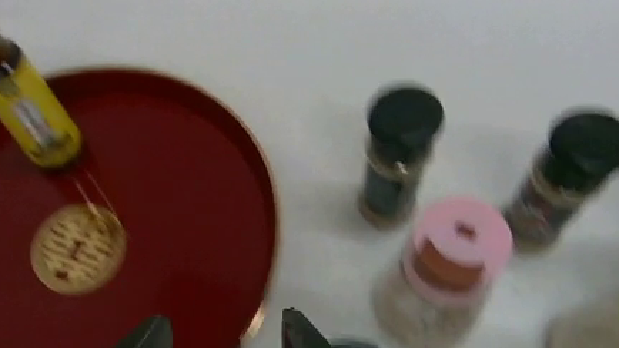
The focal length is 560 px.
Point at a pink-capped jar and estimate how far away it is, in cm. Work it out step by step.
Location: (430, 298)
Endpoints: (406, 248), (485, 300)
Apparent span = sqrt((485 - 406)**2 + (300 - 248)**2) = 95 px
Real span ~ 4.8 cm
Depth = focal length * real span / apparent span = 560 * 4.8 / 95 = 28.3 cm
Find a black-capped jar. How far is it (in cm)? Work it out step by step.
Location: (407, 113)
Endpoints: (368, 147), (423, 166)
Apparent span = sqrt((423 - 368)**2 + (166 - 147)**2) = 58 px
Real span ~ 3.3 cm
Depth = focal length * real span / apparent span = 560 * 3.3 / 58 = 31.9 cm
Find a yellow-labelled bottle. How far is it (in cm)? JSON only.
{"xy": [17, 91], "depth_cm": 36.2}
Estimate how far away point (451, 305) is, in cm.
28.3
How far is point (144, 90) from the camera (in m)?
0.456
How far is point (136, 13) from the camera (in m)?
0.509
